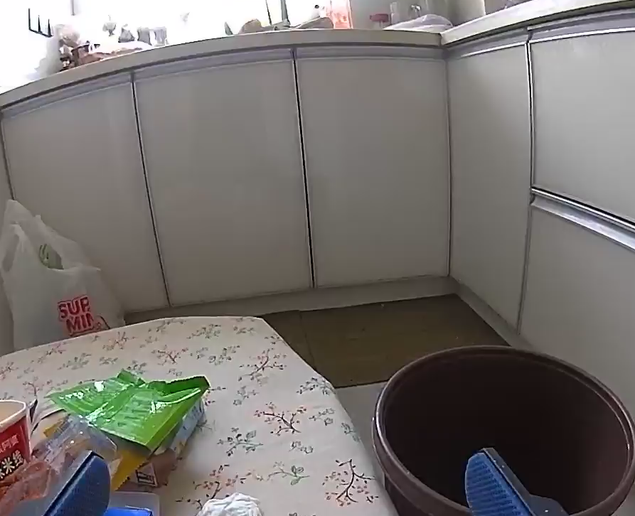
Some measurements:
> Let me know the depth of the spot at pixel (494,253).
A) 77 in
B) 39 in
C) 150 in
B
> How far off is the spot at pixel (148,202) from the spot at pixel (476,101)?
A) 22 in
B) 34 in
B
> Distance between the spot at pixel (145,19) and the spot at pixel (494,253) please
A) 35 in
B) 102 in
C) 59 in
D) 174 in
C
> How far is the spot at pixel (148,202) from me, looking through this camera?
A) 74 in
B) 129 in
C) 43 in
C
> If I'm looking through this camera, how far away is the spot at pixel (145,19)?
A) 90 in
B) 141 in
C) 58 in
C
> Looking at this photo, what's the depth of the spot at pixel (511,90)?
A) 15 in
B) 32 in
B
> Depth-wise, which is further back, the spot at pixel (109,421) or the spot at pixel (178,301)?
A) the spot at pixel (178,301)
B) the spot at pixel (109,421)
A
